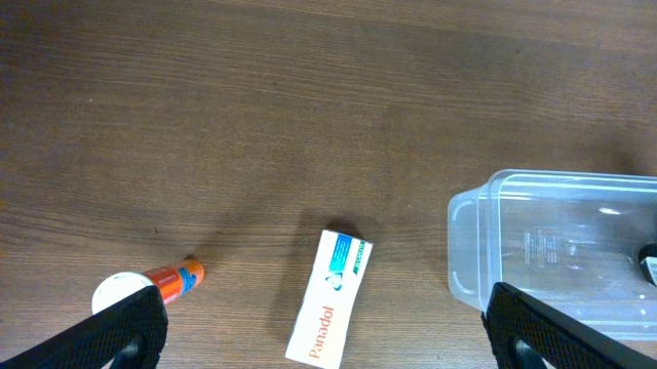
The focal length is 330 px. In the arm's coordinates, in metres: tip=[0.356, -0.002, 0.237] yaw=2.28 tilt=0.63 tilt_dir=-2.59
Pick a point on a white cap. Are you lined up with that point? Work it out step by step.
White cap: pixel (126, 282)
Where the gripper would land if lowered straight down: (300, 258)
Offset right in the picture: about -0.104 m
Offset up in the picture: about -0.008 m
Picture right, in the arm's axes = (cos(yaw), sin(yaw)) = (cos(2.28), sin(2.28)) = (-0.651, 0.759)
Picture up, in the arm's axes = (-sin(yaw), cos(yaw)) = (-0.759, -0.651)
Move = offset right * picture right + offset up * picture up = -0.104 * (-0.651, 0.759) + (-0.008) * (-0.759, -0.651) = (0.074, -0.074) m
Goal = tip + move = (0.356, -0.002) + (0.074, -0.074) = (0.430, -0.076) m
Length of the move = sqrt(0.074^2 + (-0.074)^2) = 0.105 m
Lined up (within 0.02 m)? 0.105 >= 0.02, so no
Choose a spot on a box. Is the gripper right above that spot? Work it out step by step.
Box: pixel (315, 344)
Where the gripper would land if lowered straight down: (300, 258)
Offset right in the picture: about 0.014 m
Offset up in the picture: about -0.076 m
Picture right, in the arm's axes = (cos(yaw), sin(yaw)) = (cos(2.28), sin(2.28)) = (-0.651, 0.759)
Picture up, in the arm's axes = (-sin(yaw), cos(yaw)) = (-0.759, -0.651)
Move = offset right * picture right + offset up * picture up = 0.014 * (-0.651, 0.759) + (-0.076) * (-0.759, -0.651) = (0.049, 0.060) m
Goal = tip + move = (0.356, -0.002) + (0.049, 0.060) = (0.405, 0.058) m
Length of the move = sqrt(0.049^2 + 0.060^2) = 0.077 m
Lined up (within 0.02 m)? 0.077 >= 0.02, so no
